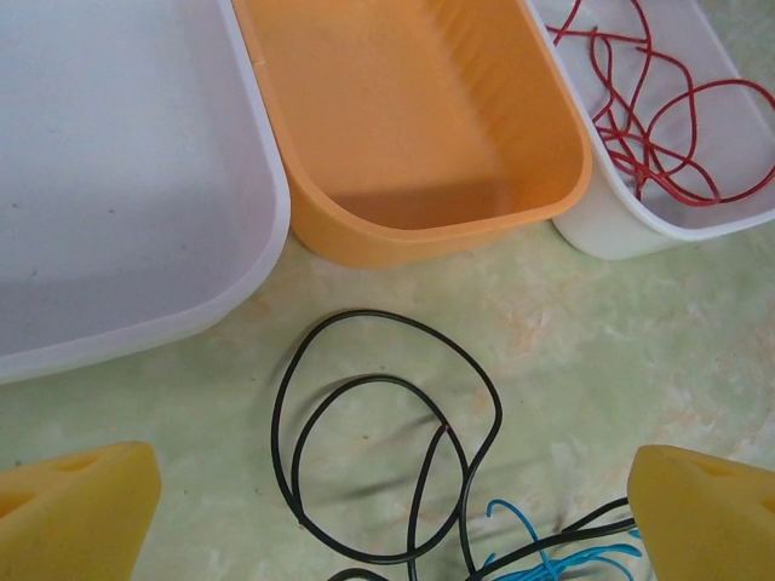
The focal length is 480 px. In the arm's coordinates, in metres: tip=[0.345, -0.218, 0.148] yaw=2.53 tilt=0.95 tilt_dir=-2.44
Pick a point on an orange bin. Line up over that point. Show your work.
Orange bin: at (429, 126)
Where the gripper would land: (291, 464)
Error right in the image ≈ 0.065 m
Error up in the image ≈ 0.200 m
Image right, in the arm's axes = (cos(yaw), sin(yaw)) = (cos(2.53), sin(2.53)) = (-0.819, 0.574)
Image up, in the arm's axes = (-sin(yaw), cos(yaw)) = (-0.574, -0.819)
Move = error right * image right + error up * image up = 0.065 * (-0.819, 0.574) + 0.200 * (-0.574, -0.819) = (-0.168, -0.126) m
Target = tip + move = (0.345, -0.218) + (-0.168, -0.126) = (0.177, -0.344) m
Distance to move = sqrt((-0.168)^2 + (-0.126)^2) = 0.210 m
Already lined up (within 0.02 m)? 0.210 >= 0.02, so no
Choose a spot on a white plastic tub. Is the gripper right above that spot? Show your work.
White plastic tub: at (143, 188)
Where the gripper would land: (291, 464)
Error right in the image ≈ -0.083 m
Error up in the image ≈ 0.122 m
Image right, in the arm's axes = (cos(yaw), sin(yaw)) = (cos(2.53), sin(2.53)) = (-0.819, 0.574)
Image up, in the arm's axes = (-sin(yaw), cos(yaw)) = (-0.574, -0.819)
Move = error right * image right + error up * image up = -0.083 * (-0.819, 0.574) + 0.122 * (-0.574, -0.819) = (-0.002, -0.148) m
Target = tip + move = (0.345, -0.218) + (-0.002, -0.148) = (0.343, -0.366) m
Distance to move = sqrt((-0.002)^2 + (-0.148)^2) = 0.148 m
Lined up (within 0.02 m)? 0.148 >= 0.02, so no
